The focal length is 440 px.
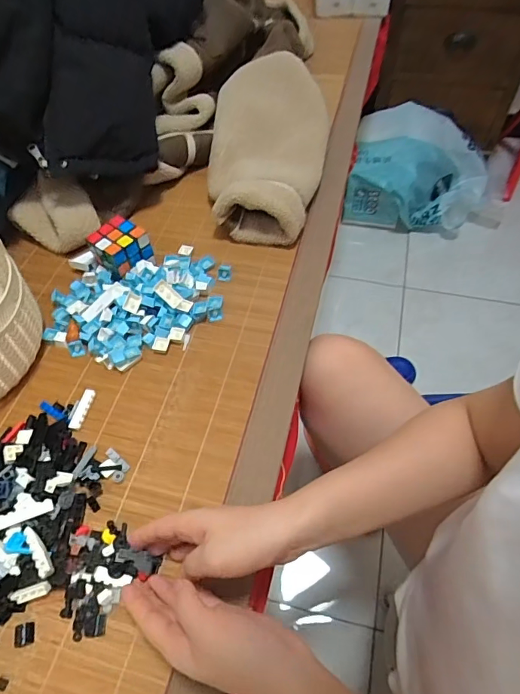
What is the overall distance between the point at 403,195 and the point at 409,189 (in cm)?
2.2

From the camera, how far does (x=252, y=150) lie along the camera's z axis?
0.715 meters

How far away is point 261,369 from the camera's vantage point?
1.721ft

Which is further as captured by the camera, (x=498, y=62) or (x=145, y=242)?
(x=498, y=62)

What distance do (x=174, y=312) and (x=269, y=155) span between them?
338 mm

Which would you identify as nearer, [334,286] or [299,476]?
[299,476]

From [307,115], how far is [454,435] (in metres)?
0.600

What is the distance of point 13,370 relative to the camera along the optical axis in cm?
49.2

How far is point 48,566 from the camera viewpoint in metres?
0.391

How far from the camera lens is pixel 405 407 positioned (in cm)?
52.9

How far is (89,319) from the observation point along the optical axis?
0.567m

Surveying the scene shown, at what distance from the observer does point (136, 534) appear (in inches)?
15.19

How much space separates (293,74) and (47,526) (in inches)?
30.53

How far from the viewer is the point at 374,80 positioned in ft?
3.480

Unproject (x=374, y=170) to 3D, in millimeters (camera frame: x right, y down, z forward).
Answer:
(322, -495, 1234)

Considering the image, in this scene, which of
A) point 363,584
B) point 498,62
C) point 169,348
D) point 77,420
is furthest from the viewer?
point 498,62

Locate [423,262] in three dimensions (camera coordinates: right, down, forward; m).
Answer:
(0.471, -0.244, 1.265)

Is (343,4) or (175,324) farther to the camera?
(343,4)

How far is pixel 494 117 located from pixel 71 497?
153.8cm

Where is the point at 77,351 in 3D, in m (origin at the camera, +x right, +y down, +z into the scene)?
(-0.226, 0.005, 0.545)

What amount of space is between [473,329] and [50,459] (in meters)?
1.017

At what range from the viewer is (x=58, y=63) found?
55.4 cm

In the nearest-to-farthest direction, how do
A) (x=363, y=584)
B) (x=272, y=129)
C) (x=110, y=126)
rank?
1. (x=110, y=126)
2. (x=272, y=129)
3. (x=363, y=584)
